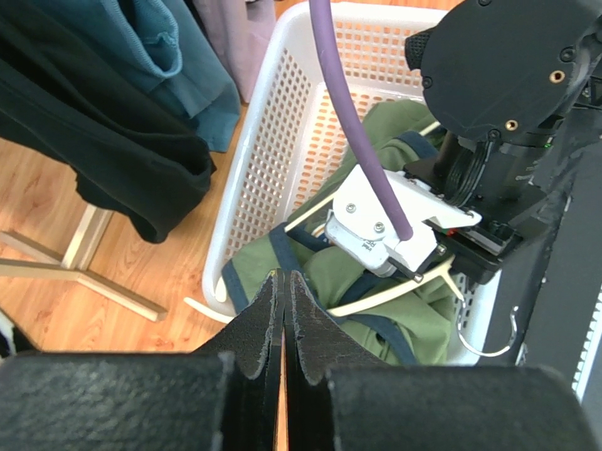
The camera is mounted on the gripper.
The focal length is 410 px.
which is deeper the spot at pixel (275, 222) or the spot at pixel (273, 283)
The spot at pixel (275, 222)

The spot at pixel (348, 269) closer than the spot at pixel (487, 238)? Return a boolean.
False

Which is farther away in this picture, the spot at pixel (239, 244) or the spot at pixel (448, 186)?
The spot at pixel (239, 244)

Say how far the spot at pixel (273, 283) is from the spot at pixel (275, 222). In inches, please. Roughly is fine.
About 15 inches

